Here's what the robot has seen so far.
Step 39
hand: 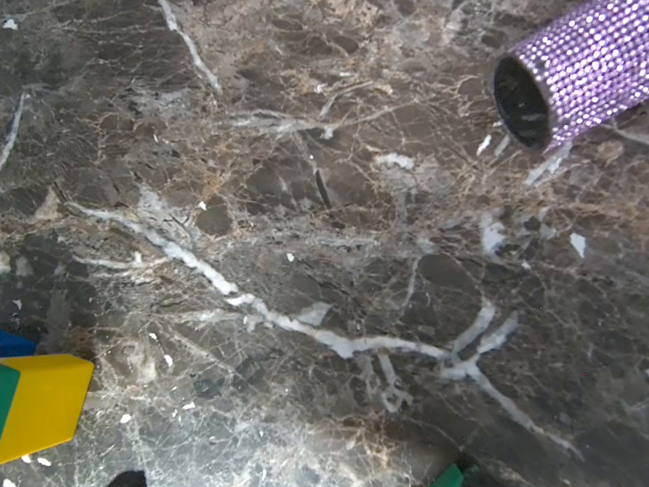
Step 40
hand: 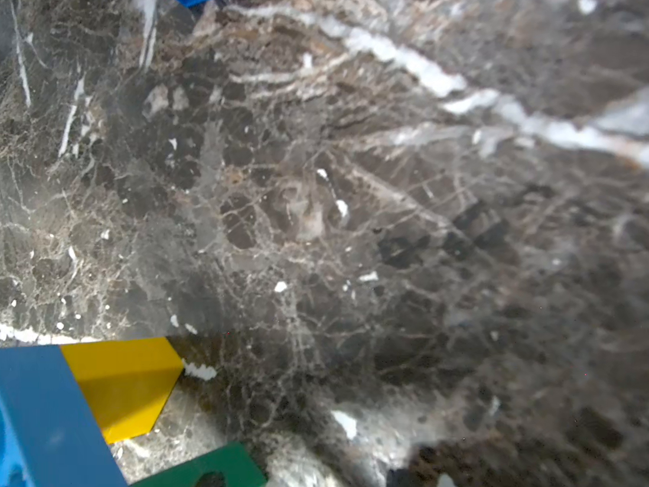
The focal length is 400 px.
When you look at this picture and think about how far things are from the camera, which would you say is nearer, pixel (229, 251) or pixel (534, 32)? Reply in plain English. Pixel (534, 32) is nearer.
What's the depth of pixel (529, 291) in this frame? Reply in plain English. Its depth is about 0.088m.
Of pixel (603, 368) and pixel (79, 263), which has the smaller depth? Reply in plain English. Pixel (603, 368) sits closer.
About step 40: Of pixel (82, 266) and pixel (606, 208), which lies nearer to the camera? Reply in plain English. It's pixel (606, 208).
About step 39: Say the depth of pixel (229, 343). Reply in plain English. Its depth is about 0.164m.
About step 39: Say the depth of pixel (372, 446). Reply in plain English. That's 0.151m.
